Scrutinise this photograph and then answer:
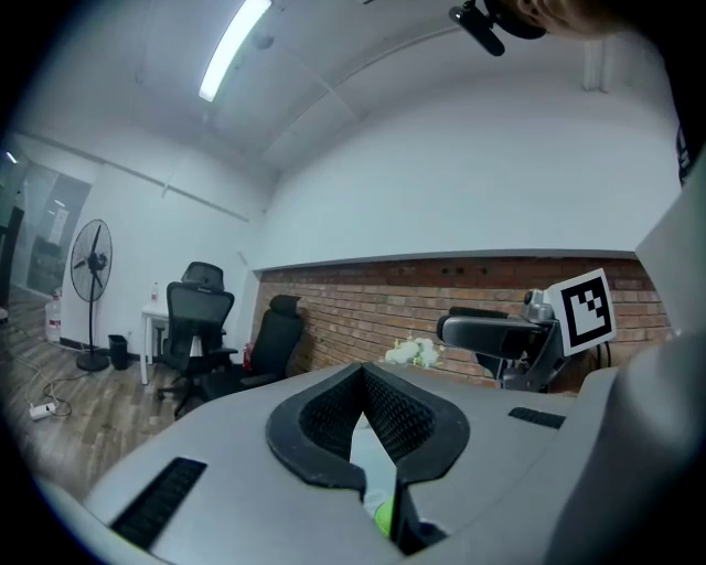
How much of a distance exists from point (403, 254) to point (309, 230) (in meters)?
0.914

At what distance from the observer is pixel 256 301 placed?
2.127 metres

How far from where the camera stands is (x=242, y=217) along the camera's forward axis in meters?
2.054

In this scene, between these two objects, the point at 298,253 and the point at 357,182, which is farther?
the point at 298,253

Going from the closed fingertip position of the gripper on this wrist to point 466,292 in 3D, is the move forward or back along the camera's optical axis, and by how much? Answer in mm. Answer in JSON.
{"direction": "forward", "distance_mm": 622}

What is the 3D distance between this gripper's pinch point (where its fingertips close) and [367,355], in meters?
0.949

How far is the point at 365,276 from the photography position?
1.113 metres

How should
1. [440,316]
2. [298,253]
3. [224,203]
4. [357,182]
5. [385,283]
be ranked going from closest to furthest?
[440,316]
[385,283]
[357,182]
[298,253]
[224,203]

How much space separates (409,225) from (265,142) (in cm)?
264.9

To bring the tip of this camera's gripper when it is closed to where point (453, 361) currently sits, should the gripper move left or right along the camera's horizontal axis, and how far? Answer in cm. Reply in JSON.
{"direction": "right", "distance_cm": 44.0}

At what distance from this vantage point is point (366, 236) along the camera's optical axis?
992 millimetres

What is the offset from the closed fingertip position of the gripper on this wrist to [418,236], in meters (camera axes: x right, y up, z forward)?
(0.286, 0.270, 0.684)

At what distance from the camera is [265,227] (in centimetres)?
212.3

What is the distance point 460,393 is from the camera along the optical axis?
66mm

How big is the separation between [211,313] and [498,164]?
2085 millimetres

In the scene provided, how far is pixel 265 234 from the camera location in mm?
2054

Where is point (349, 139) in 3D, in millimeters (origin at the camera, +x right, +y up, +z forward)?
(-107, 1455, 1428)

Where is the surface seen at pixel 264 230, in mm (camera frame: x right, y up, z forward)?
(-1350, 712, 2136)

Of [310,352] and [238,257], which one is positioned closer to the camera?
[310,352]

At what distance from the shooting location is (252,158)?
203.0cm

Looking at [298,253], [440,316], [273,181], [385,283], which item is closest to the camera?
[440,316]

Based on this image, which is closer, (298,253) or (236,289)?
(298,253)

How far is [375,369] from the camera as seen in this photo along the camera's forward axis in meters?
0.100

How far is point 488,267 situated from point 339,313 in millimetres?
953

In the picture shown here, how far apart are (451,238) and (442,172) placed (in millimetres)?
418

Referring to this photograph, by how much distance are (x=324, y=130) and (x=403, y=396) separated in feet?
8.185

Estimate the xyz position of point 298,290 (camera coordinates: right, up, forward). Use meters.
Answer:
(-0.582, -0.101, 1.540)
